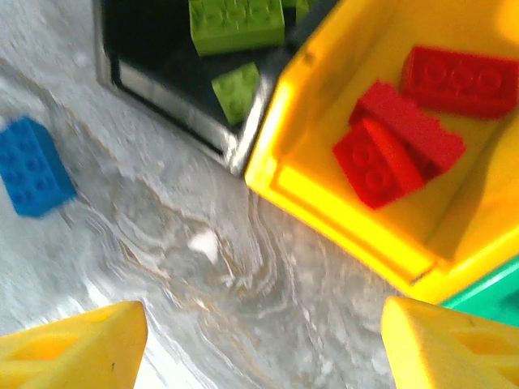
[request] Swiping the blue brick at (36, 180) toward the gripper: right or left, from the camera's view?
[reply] Right.
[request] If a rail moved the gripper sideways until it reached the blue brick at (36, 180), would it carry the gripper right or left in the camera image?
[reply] Left.
